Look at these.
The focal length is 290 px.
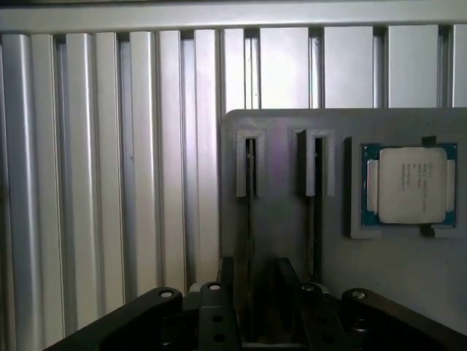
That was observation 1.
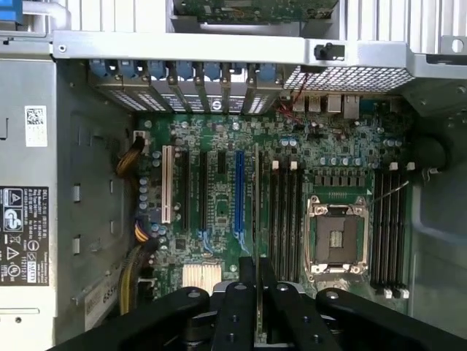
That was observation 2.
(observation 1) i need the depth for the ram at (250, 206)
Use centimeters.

16.5cm.

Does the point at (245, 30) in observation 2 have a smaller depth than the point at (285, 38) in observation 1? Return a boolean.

False

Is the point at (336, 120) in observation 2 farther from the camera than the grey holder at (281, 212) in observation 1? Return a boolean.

True

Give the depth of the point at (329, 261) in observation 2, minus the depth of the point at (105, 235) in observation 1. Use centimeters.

15.2cm.

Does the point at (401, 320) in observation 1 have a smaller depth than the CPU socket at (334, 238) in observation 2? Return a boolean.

True

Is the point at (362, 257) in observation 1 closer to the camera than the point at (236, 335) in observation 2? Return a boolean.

False

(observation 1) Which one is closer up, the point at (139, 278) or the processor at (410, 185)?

The processor at (410, 185).

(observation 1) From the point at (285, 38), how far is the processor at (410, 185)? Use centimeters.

11.4cm.

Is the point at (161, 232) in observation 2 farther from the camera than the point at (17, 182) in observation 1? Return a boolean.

True

